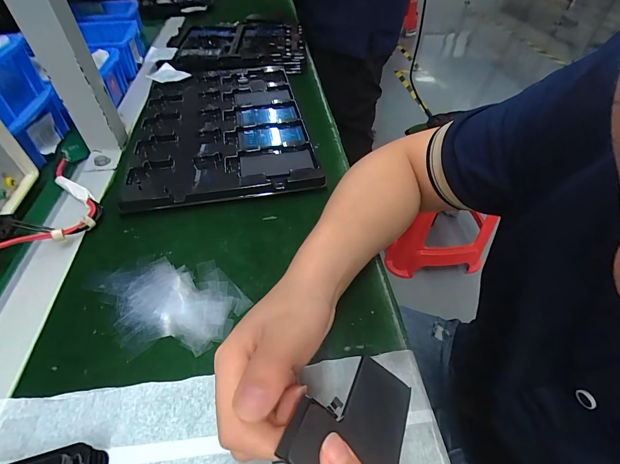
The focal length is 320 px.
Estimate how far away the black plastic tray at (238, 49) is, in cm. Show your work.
Opposite edges: (170, 44), (305, 48)
True span ≈ 26.8 cm
Span in pixels = √((305 - 170)² + (48 - 44)²) = 135 px
Distance from the camera = focal length × true span / span in pixels = 320 × 26.8 / 135 = 63.5 cm
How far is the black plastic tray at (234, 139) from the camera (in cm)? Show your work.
Opposite edges: (118, 196), (323, 170)
True span ≈ 29.5 cm
Span in pixels = √((323 - 118)² + (196 - 170)²) = 207 px
Distance from the camera = focal length × true span / span in pixels = 320 × 29.5 / 207 = 45.6 cm
